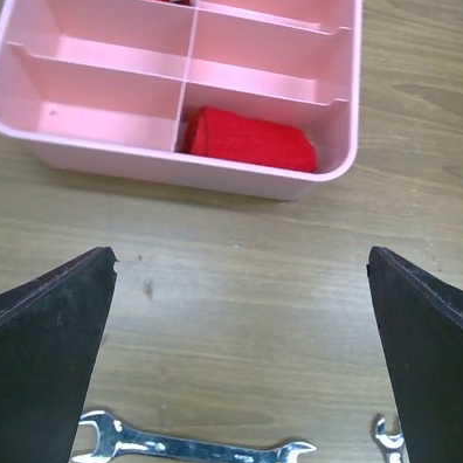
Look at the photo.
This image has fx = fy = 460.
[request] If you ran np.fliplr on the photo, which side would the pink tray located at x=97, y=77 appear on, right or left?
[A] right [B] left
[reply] [A]
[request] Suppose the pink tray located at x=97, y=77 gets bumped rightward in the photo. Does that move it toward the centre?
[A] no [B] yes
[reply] [B]
